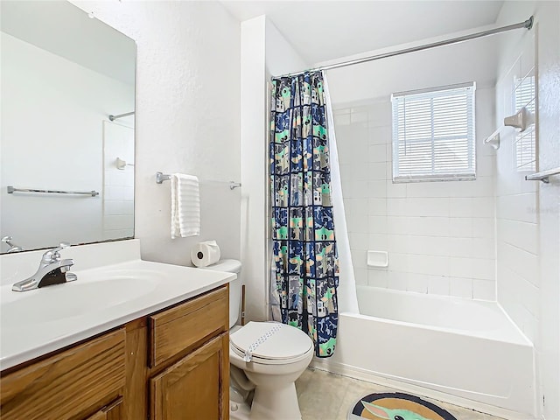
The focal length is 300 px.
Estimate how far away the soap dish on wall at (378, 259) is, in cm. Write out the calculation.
Edges: (366, 259), (388, 259)
True span ≈ 19.3 cm
Span in pixels = 388 - 366 = 22 px
Distance from the camera = focal length * true span / span in pixels = 300 * 19.3 / 22 = 263.2 cm
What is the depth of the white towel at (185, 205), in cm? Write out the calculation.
Edges: (184, 173), (184, 238)
True span ≈ 32.8 cm
Span in pixels = 238 - 173 = 65 px
Distance from the camera = focal length * true span / span in pixels = 300 * 32.8 / 65 = 151.4 cm
